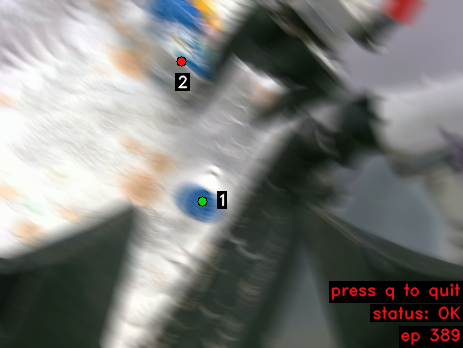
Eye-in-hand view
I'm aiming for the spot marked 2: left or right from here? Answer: left
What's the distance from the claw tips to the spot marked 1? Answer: 0.030 meters
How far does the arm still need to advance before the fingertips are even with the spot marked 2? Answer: 0.248 meters
